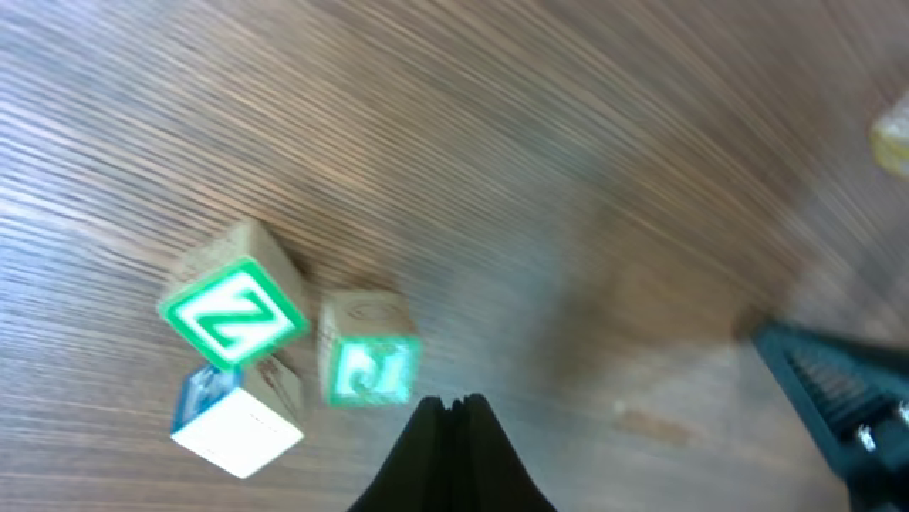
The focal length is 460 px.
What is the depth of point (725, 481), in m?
0.364
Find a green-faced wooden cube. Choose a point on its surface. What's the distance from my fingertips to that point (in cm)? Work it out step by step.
Where the fingertips would meet: pixel (451, 420), depth ≈ 9.5 cm
Green-faced wooden cube: pixel (367, 333), depth ≈ 15.5 cm
Ahead = object depth − fingertip depth = 15.5 − 9.5 = 6.0 cm
Right of the fingertips ≈ -2.9 cm
Down from the fingertips ≈ -0.8 cm
Distance = √(ahead² + right² + down²) = √(6.0² + (-2.9)² + (-0.8)²) = 6.7 cm
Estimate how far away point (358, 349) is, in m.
0.153
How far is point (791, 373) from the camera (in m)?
0.238
